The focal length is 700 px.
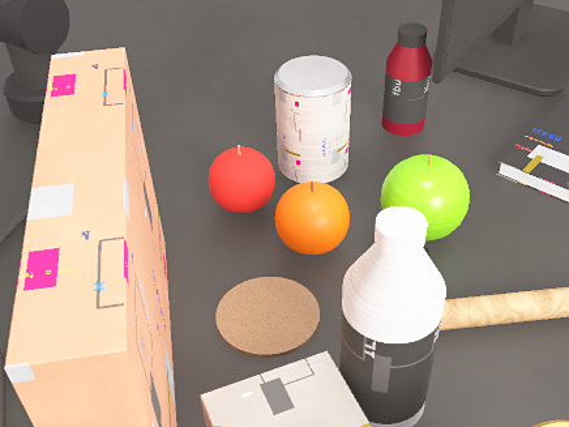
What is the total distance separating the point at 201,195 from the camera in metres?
0.720

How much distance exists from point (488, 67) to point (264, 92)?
0.280m

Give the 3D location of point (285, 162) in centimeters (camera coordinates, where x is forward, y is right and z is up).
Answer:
(72.0, 0.1, 5.1)

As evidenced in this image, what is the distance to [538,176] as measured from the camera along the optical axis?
69.9cm

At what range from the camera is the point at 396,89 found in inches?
29.85

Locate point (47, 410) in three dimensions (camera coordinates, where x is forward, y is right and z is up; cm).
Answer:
(33.2, -11.5, -9.5)

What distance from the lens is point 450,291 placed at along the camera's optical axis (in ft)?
1.986

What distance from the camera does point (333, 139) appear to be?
69.1cm

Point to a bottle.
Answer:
(407, 81)

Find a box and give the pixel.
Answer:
[98,310]

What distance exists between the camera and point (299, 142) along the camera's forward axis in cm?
69.1

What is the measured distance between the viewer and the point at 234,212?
0.684 m

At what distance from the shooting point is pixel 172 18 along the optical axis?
103.3cm
